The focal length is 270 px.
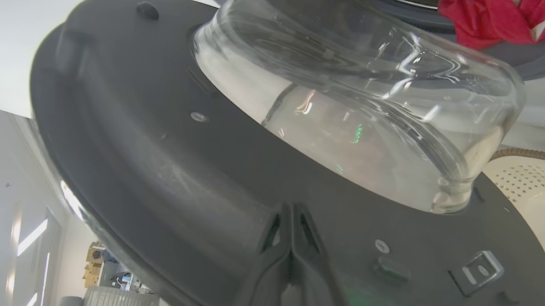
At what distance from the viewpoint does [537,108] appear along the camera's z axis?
360 millimetres

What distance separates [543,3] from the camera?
278 millimetres

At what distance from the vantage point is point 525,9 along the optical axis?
287 millimetres

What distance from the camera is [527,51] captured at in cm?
30.2

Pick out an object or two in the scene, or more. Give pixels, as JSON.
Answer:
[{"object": "glass bowl", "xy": [371, 88]}]
